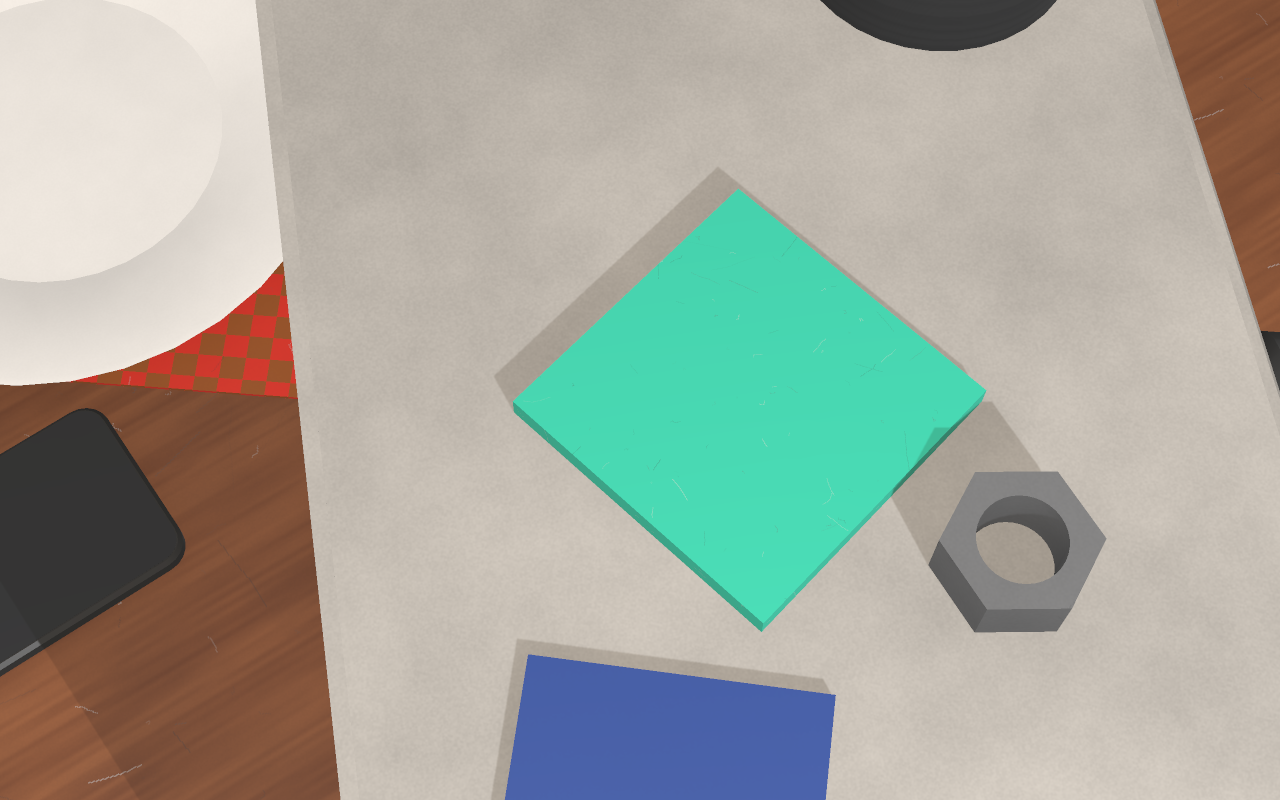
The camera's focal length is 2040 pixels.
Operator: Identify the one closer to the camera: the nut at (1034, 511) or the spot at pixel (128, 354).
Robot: nut at (1034, 511)
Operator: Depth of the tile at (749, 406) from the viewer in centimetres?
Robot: 47.1
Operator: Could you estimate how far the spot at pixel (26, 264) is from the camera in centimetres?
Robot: 78.1
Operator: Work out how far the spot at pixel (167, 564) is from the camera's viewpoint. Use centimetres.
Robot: 73.1
